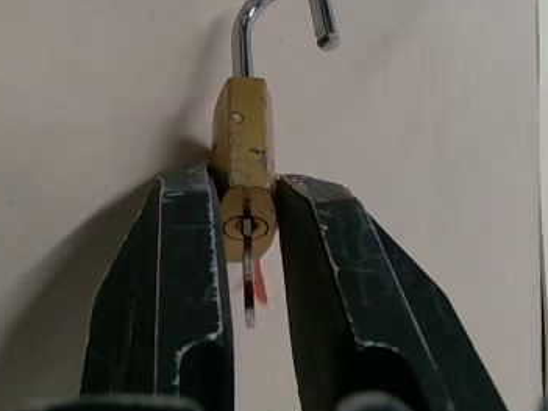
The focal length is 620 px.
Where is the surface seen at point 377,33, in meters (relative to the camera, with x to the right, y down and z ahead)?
(0.030, -0.049, 0.177)

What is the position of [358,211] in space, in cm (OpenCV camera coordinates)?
(1.2, 0.1, 8.8)

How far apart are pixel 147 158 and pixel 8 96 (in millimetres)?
28

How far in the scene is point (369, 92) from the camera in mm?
168

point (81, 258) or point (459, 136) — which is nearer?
point (81, 258)

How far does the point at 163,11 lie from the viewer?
11.0 cm

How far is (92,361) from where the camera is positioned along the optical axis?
0.067 m

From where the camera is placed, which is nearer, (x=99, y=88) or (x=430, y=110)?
(x=99, y=88)

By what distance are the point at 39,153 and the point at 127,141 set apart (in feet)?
0.056

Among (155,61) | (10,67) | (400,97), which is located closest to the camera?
(10,67)

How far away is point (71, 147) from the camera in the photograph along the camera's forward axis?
0.302 feet

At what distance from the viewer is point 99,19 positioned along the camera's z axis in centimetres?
9.8

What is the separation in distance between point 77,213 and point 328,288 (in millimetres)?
42

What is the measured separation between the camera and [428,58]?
20.7 cm

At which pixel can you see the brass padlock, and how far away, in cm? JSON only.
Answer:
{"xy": [245, 135], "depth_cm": 10.6}

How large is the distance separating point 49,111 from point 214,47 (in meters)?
0.042

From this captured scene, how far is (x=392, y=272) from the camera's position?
0.075 meters

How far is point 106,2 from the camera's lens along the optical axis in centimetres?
9.9
